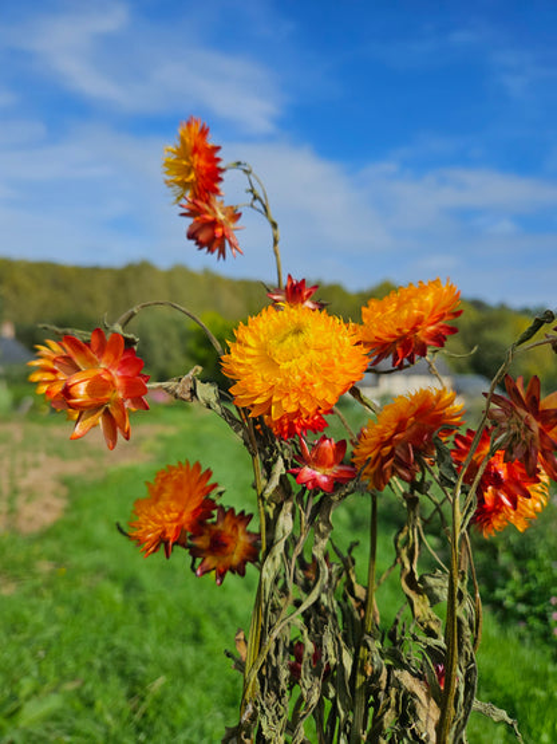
Tell me if the orange strawflower located at (292, 366) would slide into a 3 cm opening without touching the sides. Reply YES or NO. NO.
What gripper opening do I need for the flower stem located at (364, 636) in centimeters? 0.4 cm.
Judging from the image, how far is the orange strawflower located at (292, 366) from the flower stem located at (364, 636) in centimeters? 11.7 cm.
